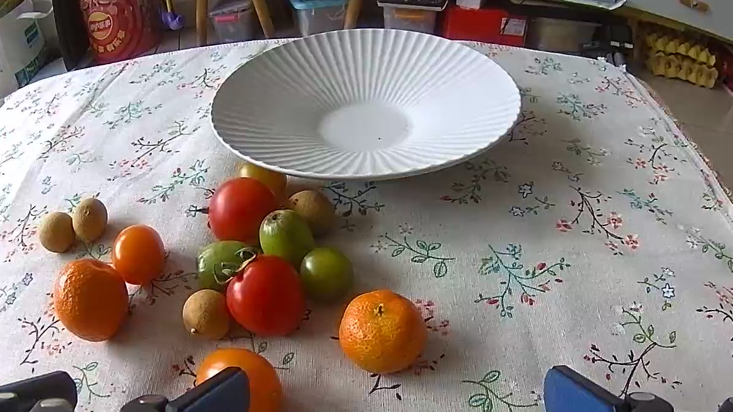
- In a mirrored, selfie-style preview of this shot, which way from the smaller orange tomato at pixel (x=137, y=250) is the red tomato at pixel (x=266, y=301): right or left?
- Left.
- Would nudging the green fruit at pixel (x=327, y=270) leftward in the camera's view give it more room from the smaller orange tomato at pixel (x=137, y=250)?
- No.
